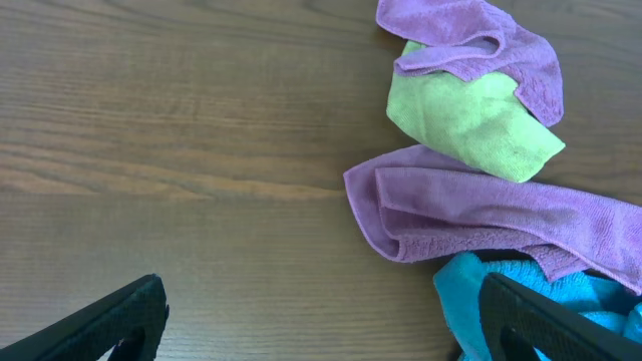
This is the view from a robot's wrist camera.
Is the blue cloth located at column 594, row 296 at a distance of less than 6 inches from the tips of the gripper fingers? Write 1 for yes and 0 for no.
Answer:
0
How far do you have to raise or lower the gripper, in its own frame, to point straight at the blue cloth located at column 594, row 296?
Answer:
down 5.8 inches
